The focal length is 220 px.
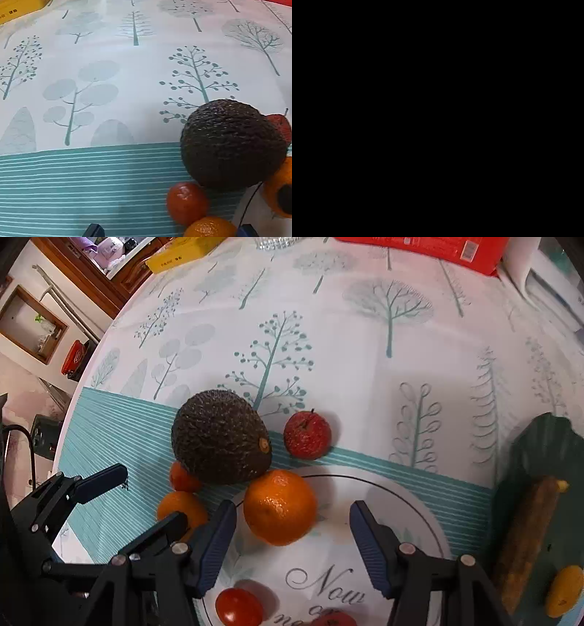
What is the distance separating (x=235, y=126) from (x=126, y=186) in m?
0.090

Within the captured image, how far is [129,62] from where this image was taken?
231mm

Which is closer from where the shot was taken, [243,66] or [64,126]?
[64,126]

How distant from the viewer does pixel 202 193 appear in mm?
130

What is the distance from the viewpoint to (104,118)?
0.626ft

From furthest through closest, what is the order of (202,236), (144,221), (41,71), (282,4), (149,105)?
(282,4) > (41,71) > (149,105) > (144,221) > (202,236)

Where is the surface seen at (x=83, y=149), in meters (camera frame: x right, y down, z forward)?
(-0.053, 0.024, 0.175)

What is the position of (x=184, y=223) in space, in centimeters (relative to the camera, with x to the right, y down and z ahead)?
(2.4, 6.5, 12.2)

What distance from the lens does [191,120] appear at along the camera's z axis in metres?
0.130

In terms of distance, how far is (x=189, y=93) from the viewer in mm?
203

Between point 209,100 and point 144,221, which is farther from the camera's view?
point 209,100

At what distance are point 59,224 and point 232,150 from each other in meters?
0.133

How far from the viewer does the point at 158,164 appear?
0.538 feet

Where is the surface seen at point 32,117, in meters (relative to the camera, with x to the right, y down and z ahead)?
(-0.114, -0.007, 0.200)

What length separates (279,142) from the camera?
0.114 m

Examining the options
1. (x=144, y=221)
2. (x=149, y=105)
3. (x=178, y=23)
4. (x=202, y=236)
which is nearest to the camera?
(x=202, y=236)

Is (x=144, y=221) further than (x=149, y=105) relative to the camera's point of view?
No

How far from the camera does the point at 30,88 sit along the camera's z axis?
0.735 ft

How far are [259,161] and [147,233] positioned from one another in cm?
9.0

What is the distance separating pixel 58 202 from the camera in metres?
0.151

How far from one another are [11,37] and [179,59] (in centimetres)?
29.1

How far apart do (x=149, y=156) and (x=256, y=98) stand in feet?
0.408

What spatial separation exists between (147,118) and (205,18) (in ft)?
0.646
